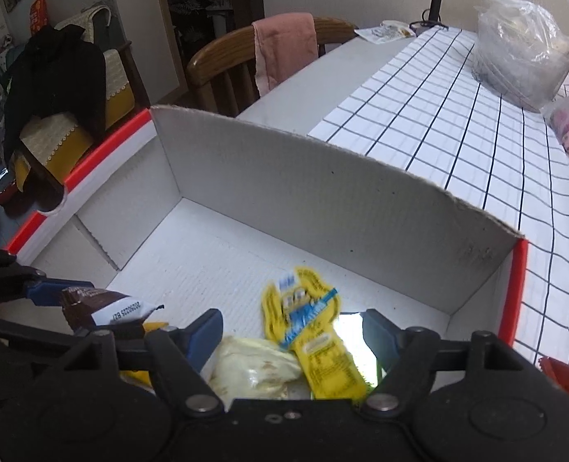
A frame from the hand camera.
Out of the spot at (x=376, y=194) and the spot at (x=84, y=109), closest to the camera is the spot at (x=376, y=194).
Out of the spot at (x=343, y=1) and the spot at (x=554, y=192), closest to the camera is the spot at (x=554, y=192).
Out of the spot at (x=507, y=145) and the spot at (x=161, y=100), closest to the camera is the spot at (x=507, y=145).
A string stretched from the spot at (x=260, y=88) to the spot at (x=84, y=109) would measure 110.8 cm.
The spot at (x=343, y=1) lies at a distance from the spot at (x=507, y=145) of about 77.0 cm.
